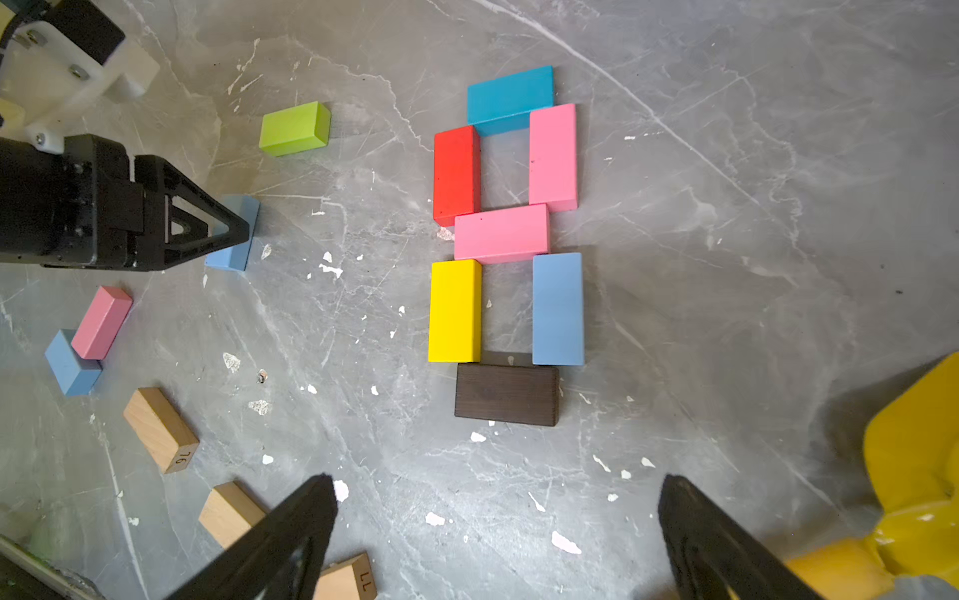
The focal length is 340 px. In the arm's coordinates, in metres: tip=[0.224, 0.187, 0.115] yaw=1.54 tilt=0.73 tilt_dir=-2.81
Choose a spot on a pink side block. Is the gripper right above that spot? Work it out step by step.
Pink side block: pixel (111, 303)
Going straight down, the gripper lands at: (548, 436)
Offset right in the image ≈ -0.390 m
Offset up in the image ≈ 0.089 m
Image right, in the arm's axes = (cos(yaw), sin(yaw)) = (cos(1.54), sin(1.54)) = (0.031, 1.000)
Image up, in the arm's axes = (-sin(yaw), cos(yaw)) = (-1.000, 0.031)
Move = offset right · image right + offset up · image up = -0.390 · (0.031, 1.000) + 0.089 · (-1.000, 0.031) = (-0.101, -0.387) m
Goal = tip + move = (0.224, 0.187) + (-0.101, -0.387) = (0.123, -0.200) m
Length of the move = √((-0.101)² + (-0.387)²) = 0.400 m
Lined up (within 0.02 m)? 0.400 ≥ 0.02, so no
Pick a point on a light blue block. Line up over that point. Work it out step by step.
Light blue block: pixel (557, 269)
Going straight down, the gripper lands at: (548, 436)
Offset right in the image ≈ 0.010 m
Offset up in the image ≈ 0.087 m
Image right, in the arm's axes = (cos(yaw), sin(yaw)) = (cos(1.54), sin(1.54)) = (0.031, 1.000)
Image up, in the arm's axes = (-sin(yaw), cos(yaw)) = (-1.000, 0.031)
Move = offset right · image right + offset up · image up = 0.010 · (0.031, 1.000) + 0.087 · (-1.000, 0.031) = (-0.087, 0.013) m
Goal = tip + move = (0.224, 0.187) + (-0.087, 0.013) = (0.137, 0.200) m
Length of the move = √((-0.087)² + 0.013²) = 0.088 m
Lined up to begin with (within 0.02 m)? 0.088 ≥ 0.02, so no
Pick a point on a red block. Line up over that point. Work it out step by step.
Red block: pixel (454, 144)
Going straight down, the gripper lands at: (548, 436)
Offset right in the image ≈ -0.055 m
Offset up in the image ≈ 0.174 m
Image right, in the arm's axes = (cos(yaw), sin(yaw)) = (cos(1.54), sin(1.54)) = (0.031, 1.000)
Image up, in the arm's axes = (-sin(yaw), cos(yaw)) = (-1.000, 0.031)
Move = offset right · image right + offset up · image up = -0.055 · (0.031, 1.000) + 0.174 · (-1.000, 0.031) = (-0.176, -0.050) m
Goal = tip + move = (0.224, 0.187) + (-0.176, -0.050) = (0.048, 0.137) m
Length of the move = √((-0.176)² + (-0.050)²) = 0.183 m
Lined up to begin with (within 0.02 m)? 0.183 ≥ 0.02, so no
